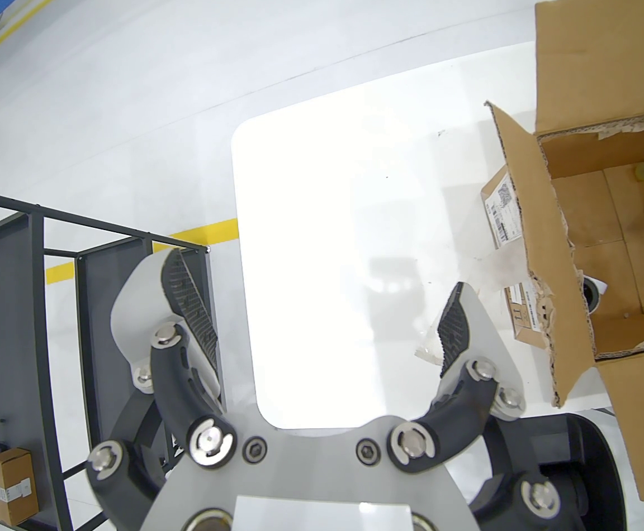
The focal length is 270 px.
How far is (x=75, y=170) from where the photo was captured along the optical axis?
1.47 meters

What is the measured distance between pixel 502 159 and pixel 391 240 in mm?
216

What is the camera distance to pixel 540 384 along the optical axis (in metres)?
0.38

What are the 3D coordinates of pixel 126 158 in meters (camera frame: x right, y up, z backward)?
(-1.082, 0.596, -1.388)

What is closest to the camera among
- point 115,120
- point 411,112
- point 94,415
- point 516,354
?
point 516,354

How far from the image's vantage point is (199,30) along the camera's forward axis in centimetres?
137.7

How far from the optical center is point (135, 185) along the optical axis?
4.450 ft

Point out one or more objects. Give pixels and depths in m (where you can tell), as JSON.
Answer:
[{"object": "clear plastic bag", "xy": [427, 348]}, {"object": "white table", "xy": [340, 186], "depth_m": 0.479}, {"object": "labelled brown carton", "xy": [500, 209]}, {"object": "small brown parcel", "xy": [12, 486]}]

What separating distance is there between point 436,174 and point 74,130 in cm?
216.6

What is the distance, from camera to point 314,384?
1.484 ft

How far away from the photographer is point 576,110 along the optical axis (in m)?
0.25

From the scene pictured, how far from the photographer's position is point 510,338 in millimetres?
399

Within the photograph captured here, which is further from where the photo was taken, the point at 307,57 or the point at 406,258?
the point at 307,57

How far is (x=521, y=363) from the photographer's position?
0.39m

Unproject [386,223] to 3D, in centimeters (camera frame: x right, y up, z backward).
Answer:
(10.8, 7.1, -45.8)

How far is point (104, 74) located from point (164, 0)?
58.6cm

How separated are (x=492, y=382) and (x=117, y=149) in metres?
1.93

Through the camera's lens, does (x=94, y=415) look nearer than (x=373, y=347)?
No
